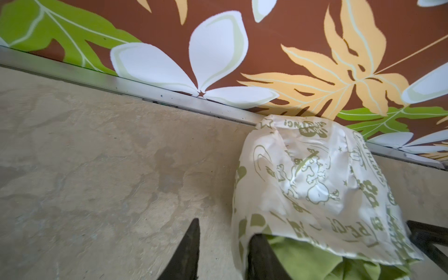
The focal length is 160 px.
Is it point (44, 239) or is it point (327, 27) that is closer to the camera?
point (44, 239)

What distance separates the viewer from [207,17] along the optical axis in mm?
151

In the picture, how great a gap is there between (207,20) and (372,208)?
9.67 inches

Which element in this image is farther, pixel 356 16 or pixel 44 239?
pixel 356 16

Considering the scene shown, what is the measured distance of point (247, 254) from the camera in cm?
7.9

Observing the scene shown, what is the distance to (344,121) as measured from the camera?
29.7 centimetres

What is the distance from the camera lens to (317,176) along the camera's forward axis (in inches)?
6.39

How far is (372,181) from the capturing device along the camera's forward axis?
0.606 feet

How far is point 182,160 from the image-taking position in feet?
0.58

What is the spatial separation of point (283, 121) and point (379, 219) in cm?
13.1

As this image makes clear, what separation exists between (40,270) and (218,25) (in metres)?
0.24

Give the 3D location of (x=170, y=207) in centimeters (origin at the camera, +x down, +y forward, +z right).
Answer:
(6.5, 15.6, -5.3)

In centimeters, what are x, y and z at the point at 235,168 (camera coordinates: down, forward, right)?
(3.6, 19.7, 1.7)

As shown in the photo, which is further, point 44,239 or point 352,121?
point 352,121

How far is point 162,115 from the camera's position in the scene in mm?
191

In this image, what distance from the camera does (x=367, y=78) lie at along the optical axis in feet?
0.68

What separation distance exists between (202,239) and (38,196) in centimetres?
14.2
